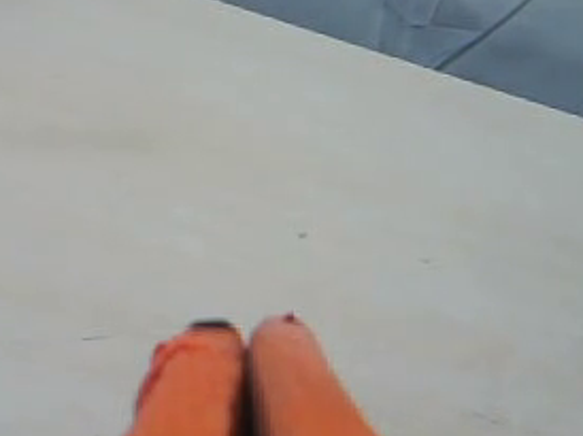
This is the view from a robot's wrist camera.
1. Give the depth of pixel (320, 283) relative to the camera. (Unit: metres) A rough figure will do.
0.48 m
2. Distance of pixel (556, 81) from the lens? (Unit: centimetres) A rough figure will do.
78 cm
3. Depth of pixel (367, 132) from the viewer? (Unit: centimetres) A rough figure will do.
60 cm
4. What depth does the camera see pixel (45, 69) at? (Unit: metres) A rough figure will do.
0.54 m
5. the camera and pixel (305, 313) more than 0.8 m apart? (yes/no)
no
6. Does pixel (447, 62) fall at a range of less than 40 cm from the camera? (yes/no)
no
